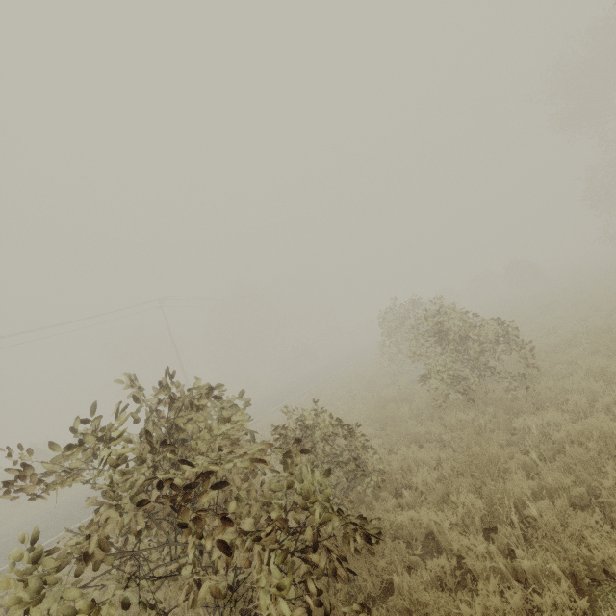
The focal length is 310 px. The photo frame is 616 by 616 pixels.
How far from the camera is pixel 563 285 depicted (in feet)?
78.9

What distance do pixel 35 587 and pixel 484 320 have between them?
9.65 metres

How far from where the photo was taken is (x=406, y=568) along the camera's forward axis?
430 centimetres

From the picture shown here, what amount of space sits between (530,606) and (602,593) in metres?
0.70

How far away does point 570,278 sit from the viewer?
1017 inches

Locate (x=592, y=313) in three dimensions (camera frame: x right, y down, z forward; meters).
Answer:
(11.18, 0.21, 12.11)

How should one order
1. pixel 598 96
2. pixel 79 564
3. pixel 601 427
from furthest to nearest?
pixel 598 96 → pixel 601 427 → pixel 79 564

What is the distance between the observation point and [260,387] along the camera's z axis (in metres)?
34.5

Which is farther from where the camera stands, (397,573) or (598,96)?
(598,96)

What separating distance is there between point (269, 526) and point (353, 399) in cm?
1151

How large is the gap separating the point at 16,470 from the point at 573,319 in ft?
56.2

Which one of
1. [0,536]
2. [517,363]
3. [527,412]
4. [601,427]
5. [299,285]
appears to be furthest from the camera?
[299,285]

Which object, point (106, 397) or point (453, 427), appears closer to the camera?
point (453, 427)

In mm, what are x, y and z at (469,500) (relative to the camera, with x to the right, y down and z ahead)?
(2272, 2719, 4340)

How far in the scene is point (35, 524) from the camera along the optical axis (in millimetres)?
12562

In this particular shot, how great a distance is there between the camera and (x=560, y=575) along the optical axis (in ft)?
10.5

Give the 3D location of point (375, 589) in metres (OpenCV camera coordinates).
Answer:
(0.90, 3.72, 4.07)

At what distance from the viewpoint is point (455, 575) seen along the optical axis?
12.9ft

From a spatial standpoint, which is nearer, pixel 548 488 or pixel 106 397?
pixel 548 488
